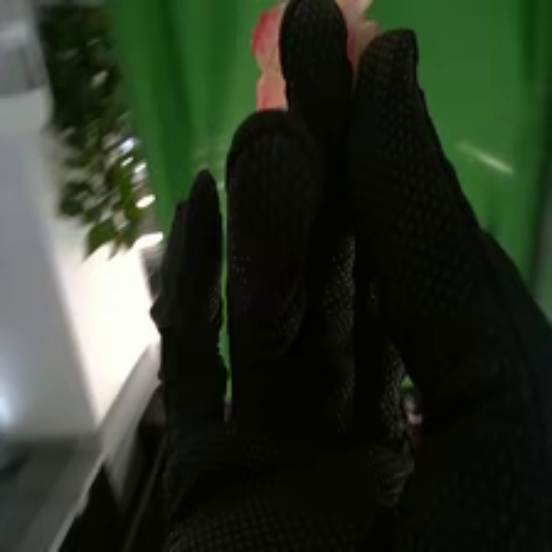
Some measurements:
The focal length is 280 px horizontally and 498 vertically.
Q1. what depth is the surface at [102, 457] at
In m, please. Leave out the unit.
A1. 2.750

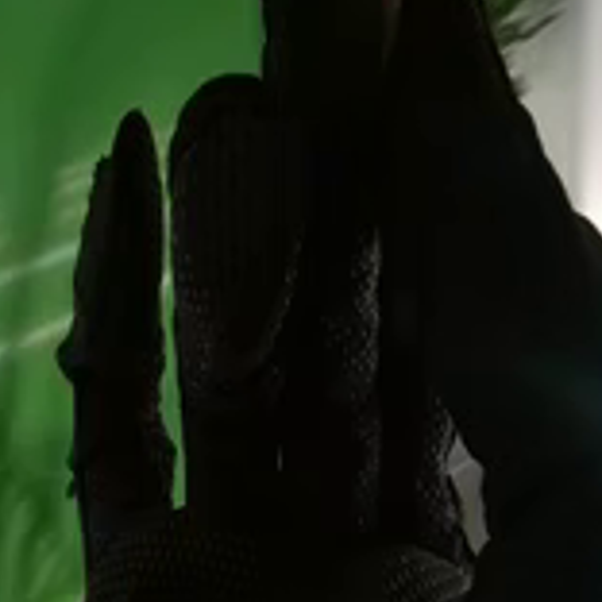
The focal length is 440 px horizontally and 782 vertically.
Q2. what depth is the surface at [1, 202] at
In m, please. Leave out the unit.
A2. 1.098

